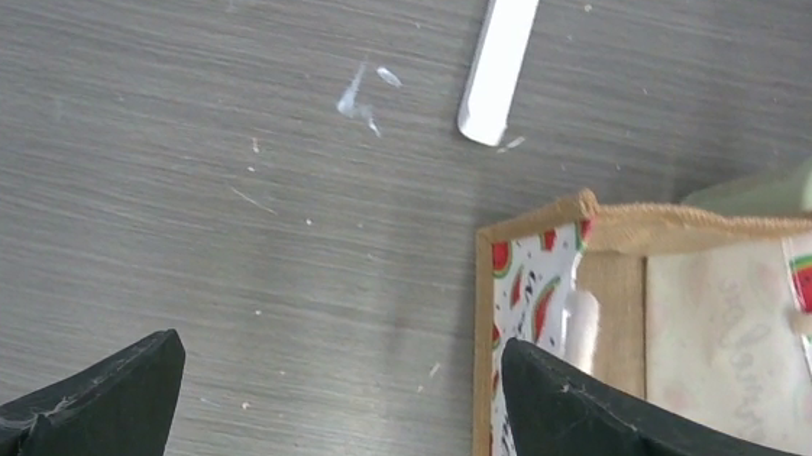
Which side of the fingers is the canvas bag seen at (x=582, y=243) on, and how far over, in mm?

Right 110 millimetres.

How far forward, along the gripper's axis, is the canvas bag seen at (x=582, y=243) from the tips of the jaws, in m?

0.099 metres.

